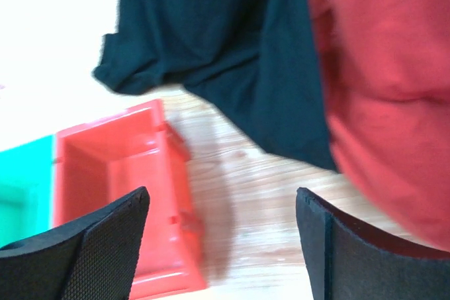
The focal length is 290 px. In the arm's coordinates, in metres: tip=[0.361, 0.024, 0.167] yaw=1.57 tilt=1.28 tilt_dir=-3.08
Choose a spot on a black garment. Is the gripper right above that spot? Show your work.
Black garment: pixel (227, 46)
Going straight down, the gripper lands at: (262, 235)
Offset right in the picture ≈ -0.025 m
Offset up in the picture ≈ 0.204 m
Picture right, in the arm's axes = (cos(yaw), sin(yaw)) = (cos(1.57), sin(1.57)) = (0.001, 1.000)
Picture up, in the arm's axes = (-sin(yaw), cos(yaw)) = (-1.000, 0.001)
Move = offset right × picture right + offset up × picture up = -0.025 × (0.001, 1.000) + 0.204 × (-1.000, 0.001) = (-0.204, -0.025) m
Target = tip + move = (0.361, 0.024) + (-0.204, -0.025) = (0.157, -0.001) m
Distance to move = √((-0.204)² + (-0.025)²) = 0.206 m
Lined up (within 0.02 m)? 0.206 ≥ 0.02, so no
